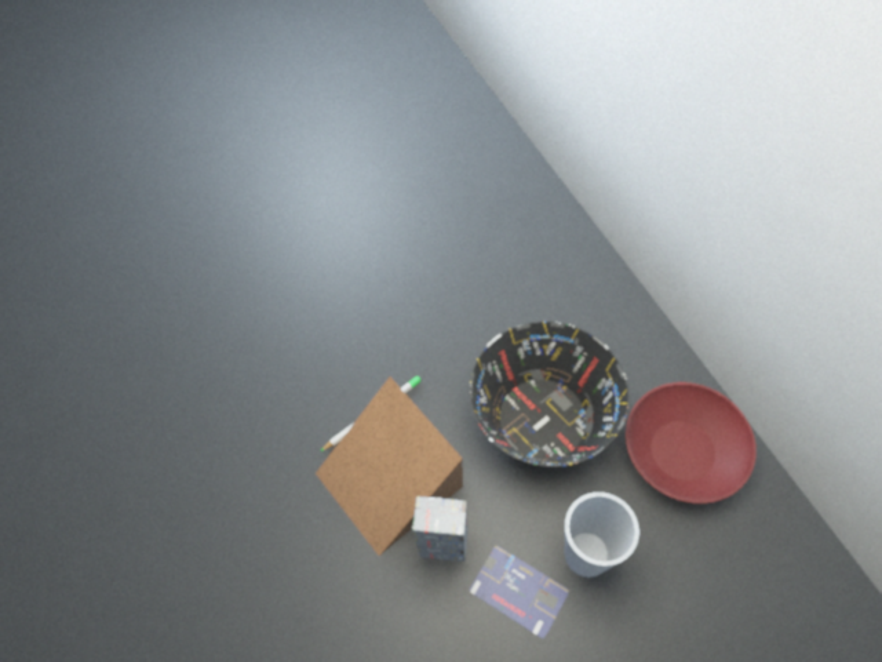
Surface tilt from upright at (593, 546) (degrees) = 89
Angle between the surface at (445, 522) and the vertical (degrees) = 90
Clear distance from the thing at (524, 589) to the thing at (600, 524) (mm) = 19
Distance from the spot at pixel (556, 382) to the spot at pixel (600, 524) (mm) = 178
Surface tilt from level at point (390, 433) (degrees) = 39
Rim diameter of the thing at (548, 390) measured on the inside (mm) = 162
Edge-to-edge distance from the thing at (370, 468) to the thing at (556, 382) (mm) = 37
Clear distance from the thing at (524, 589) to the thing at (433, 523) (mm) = 18
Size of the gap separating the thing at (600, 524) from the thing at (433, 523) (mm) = 91
